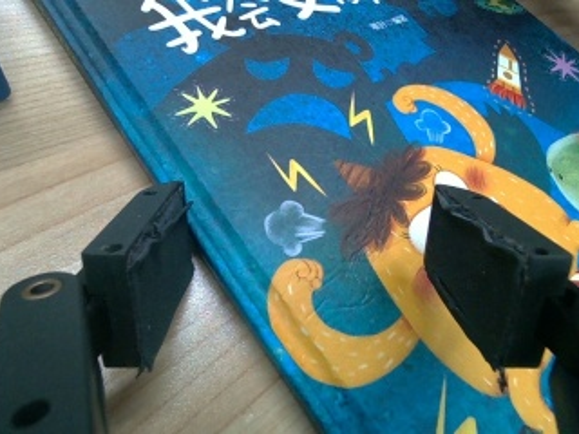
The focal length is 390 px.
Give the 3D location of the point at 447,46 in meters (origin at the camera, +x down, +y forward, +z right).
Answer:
(-0.074, 0.170, 0.068)

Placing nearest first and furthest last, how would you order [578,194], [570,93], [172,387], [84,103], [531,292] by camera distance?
[531,292]
[172,387]
[84,103]
[578,194]
[570,93]

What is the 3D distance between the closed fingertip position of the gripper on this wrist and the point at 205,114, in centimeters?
3.7

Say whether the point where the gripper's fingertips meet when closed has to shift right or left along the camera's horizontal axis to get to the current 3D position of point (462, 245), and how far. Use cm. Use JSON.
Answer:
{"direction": "right", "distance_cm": 3.3}

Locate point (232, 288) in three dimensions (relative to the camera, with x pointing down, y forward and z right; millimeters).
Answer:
(18, 97, -14)

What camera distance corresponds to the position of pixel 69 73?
0.124 meters

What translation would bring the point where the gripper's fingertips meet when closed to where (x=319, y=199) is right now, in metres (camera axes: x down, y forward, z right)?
(0.000, 0.000, 0.005)

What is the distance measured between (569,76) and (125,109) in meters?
0.193

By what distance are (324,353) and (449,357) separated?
31 millimetres

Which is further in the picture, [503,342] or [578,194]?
[578,194]

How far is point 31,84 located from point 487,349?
14.1 cm

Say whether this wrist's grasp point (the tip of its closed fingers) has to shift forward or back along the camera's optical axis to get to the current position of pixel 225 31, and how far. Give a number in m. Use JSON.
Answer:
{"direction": "forward", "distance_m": 0.027}

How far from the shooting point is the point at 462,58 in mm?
168

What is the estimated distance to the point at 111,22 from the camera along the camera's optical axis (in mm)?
124

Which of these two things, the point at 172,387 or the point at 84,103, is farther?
the point at 84,103

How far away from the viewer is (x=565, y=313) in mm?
63

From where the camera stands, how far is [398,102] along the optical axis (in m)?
0.141

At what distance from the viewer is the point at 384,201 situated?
113 millimetres

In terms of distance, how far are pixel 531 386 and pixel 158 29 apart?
147mm

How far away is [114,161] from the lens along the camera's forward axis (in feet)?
0.368

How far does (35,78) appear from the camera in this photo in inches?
4.69

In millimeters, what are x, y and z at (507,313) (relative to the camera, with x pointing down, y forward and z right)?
(17, 70, 39)

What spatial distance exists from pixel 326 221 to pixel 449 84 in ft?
0.303

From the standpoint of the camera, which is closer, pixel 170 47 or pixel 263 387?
pixel 263 387

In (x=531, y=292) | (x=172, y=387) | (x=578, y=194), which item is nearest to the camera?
(x=531, y=292)

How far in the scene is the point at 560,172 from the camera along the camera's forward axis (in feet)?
0.486

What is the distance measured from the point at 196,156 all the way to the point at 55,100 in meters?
0.051
